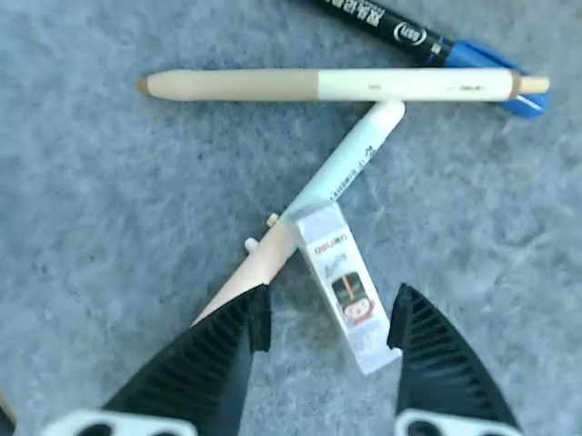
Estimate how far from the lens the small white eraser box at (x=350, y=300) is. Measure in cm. 14.0 centimeters
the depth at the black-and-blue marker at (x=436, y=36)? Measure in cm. 14.8 centimeters
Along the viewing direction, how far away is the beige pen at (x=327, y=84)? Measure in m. 0.144 meters
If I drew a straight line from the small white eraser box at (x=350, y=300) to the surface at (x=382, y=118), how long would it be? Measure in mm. 66 millimeters
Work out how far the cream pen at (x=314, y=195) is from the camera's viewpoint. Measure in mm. 147 millimeters
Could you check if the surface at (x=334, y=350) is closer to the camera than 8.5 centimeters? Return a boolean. false
